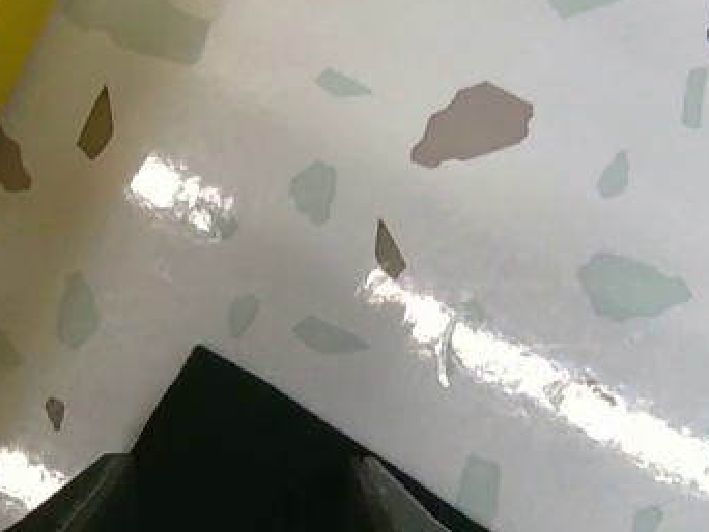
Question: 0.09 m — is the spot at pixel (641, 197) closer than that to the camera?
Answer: no

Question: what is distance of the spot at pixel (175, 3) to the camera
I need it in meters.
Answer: about 0.147 m

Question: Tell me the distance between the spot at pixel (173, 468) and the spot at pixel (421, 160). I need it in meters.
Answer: about 0.074 m

